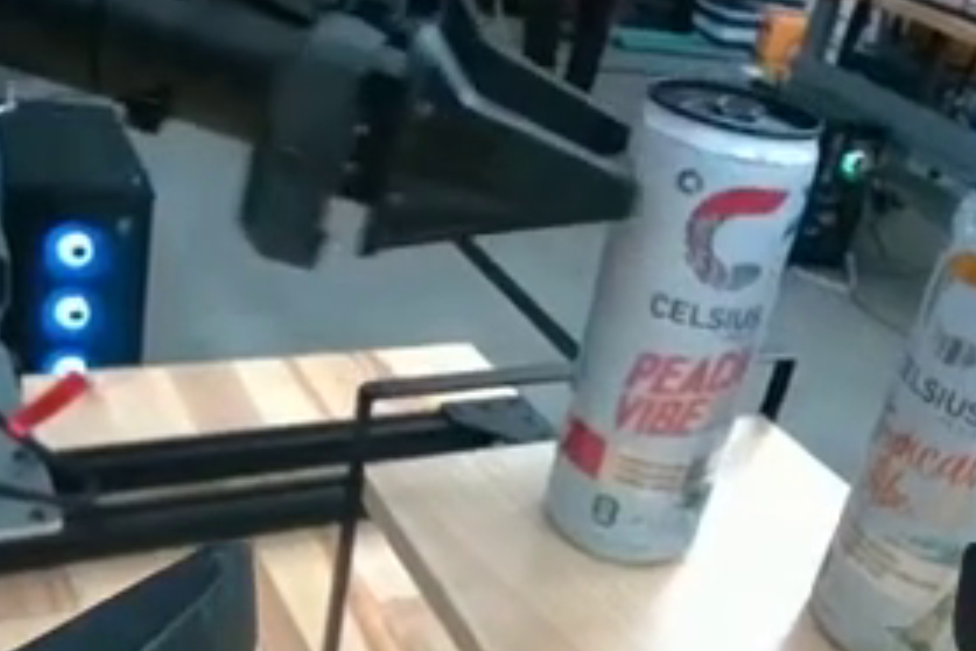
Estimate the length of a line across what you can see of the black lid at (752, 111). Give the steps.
Physical span ≈ 5.6 cm
Edges: (649, 91), (820, 125)
Span in the image = sqrt((820 - 649)^2 + (125 - 91)^2) = 174 px
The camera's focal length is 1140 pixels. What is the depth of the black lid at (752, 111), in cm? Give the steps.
Depth = focal length * physical span / span in the image = 1140 * 5.6 / 174 = 36.7 cm
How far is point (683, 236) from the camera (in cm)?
35.1
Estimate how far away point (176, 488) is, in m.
0.623
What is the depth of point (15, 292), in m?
1.955
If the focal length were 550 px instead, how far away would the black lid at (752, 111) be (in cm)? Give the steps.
Depth = focal length * physical span / span in the image = 550 * 5.6 / 174 = 17.7 cm
